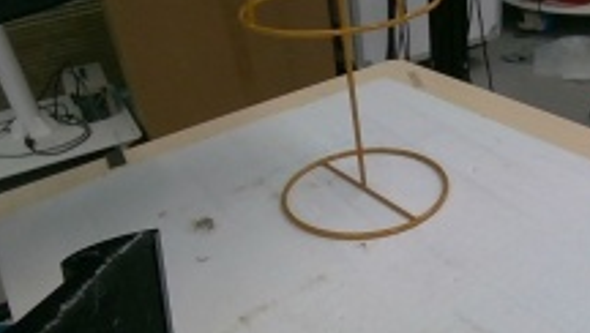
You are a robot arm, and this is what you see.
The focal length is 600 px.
(1) Camera distance of pixel (203, 140)?
a: 29.0 inches b: 18.2 inches c: 11.4 inches
Solution: a
(2) depth of pixel (364, 186)
a: 10.4 inches b: 48.5 inches c: 22.5 inches
Solution: c
(3) nearer the camera? pixel (239, 323) or pixel (323, 244)
a: pixel (323, 244) b: pixel (239, 323)
Solution: b
(4) Pixel (391, 72) is how far from the camera?
a: 64.3 inches b: 34.6 inches c: 119.4 inches d: 221.6 inches
Solution: b
(5) pixel (200, 25) or pixel (566, 47) nearer to camera
a: pixel (200, 25) b: pixel (566, 47)
Solution: a
